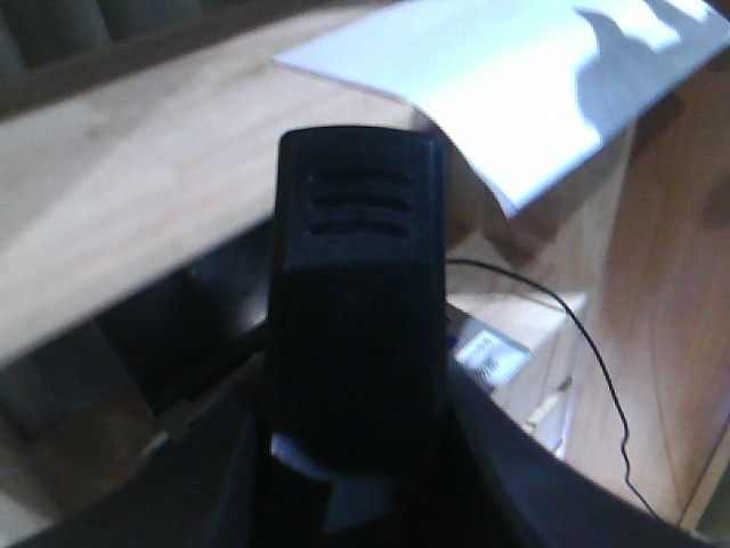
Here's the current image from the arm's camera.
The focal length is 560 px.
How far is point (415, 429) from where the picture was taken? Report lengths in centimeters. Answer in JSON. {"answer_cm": 9.4}
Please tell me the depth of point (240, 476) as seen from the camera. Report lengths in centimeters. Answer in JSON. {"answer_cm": 8.3}
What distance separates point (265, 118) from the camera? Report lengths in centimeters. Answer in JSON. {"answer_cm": 31.6}
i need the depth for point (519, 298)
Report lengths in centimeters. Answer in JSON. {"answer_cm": 65.7}
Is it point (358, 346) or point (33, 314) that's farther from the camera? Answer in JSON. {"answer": "point (33, 314)"}
